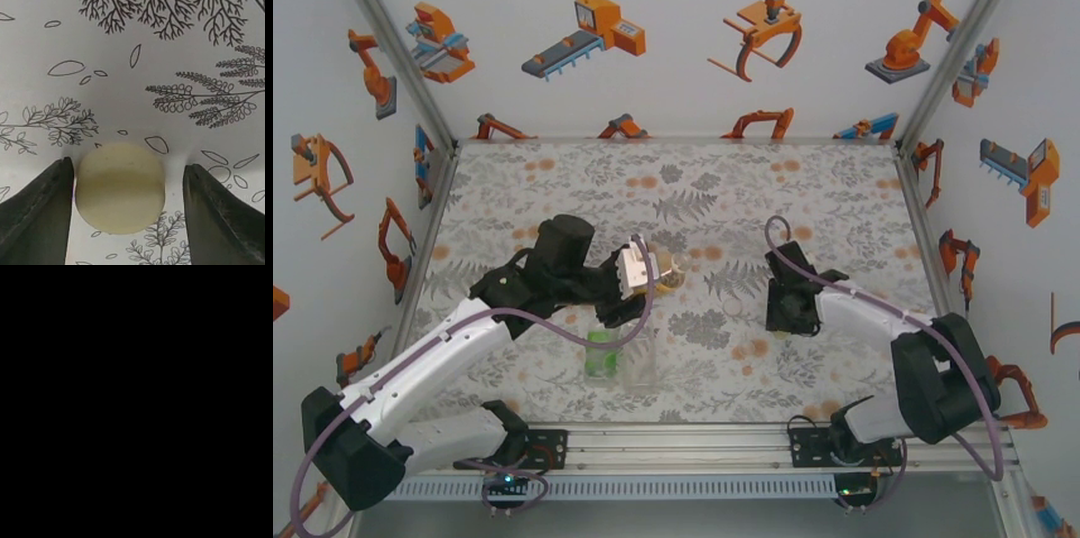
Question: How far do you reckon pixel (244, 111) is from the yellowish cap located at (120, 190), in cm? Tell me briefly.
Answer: The real-world distance between pixel (244, 111) and the yellowish cap located at (120, 190) is approximately 4.6 centimetres.

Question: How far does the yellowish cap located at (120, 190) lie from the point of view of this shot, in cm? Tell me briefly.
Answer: From the viewpoint of this photo, the yellowish cap located at (120, 190) is 14.1 centimetres away.

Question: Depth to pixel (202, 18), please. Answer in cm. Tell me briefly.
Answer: Pixel (202, 18) sits 12.4 centimetres from the camera.

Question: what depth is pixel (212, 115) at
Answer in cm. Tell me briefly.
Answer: Measured from the camera, pixel (212, 115) is 14.0 centimetres away.

